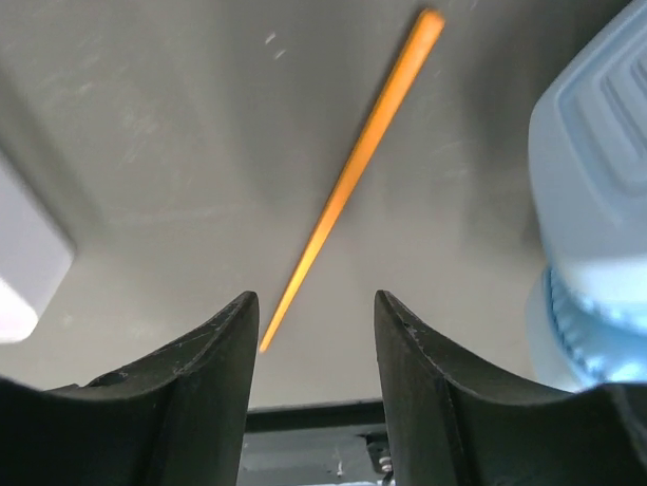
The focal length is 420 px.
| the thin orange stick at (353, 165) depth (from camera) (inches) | 6.1 |
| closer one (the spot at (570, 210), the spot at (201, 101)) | spot at (570, 210) |
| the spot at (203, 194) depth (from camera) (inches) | 6.6 |
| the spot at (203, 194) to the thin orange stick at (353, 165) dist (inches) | 2.5 |
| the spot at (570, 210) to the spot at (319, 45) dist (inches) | 3.4 |
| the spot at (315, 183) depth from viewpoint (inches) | 6.4 |
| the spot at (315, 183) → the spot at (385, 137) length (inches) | 1.3 |
